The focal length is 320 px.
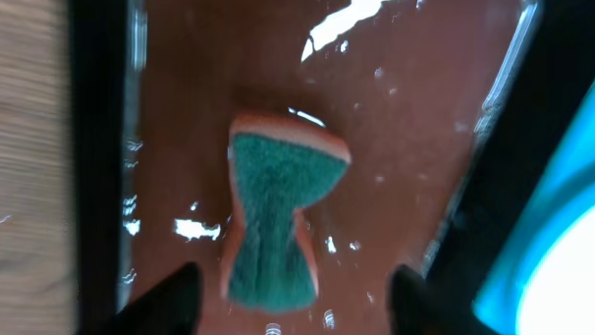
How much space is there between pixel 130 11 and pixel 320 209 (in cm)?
12.6

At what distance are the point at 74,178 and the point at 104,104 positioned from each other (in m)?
0.044

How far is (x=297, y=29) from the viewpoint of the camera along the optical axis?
13.7cm

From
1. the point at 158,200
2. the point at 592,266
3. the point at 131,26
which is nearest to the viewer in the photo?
the point at 131,26

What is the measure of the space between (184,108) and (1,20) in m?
0.080

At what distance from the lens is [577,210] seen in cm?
17.8

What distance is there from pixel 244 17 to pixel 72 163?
0.110 m

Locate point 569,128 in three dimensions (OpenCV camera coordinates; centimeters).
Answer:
(12.7, -1.8, 14.7)

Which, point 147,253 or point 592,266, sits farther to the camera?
point 592,266

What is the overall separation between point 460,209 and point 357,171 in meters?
0.064

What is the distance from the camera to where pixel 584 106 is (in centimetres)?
14.2

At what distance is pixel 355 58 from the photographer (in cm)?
14.3

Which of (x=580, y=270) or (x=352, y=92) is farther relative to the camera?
(x=580, y=270)

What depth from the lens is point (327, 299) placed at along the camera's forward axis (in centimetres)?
19.4

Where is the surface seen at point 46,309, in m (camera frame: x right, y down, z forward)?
(-0.148, 0.084, 0.187)

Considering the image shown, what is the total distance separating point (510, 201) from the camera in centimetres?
16.3

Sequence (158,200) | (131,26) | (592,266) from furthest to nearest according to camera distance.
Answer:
(592,266), (158,200), (131,26)

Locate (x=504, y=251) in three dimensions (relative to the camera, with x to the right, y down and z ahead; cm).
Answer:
(11.1, 4.5, 17.0)

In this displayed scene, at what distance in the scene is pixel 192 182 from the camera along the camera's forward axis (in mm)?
160

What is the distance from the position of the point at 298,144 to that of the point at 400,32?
2.69 inches

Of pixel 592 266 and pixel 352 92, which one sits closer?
pixel 352 92

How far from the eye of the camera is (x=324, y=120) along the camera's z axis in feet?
0.503

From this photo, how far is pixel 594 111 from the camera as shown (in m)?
0.159
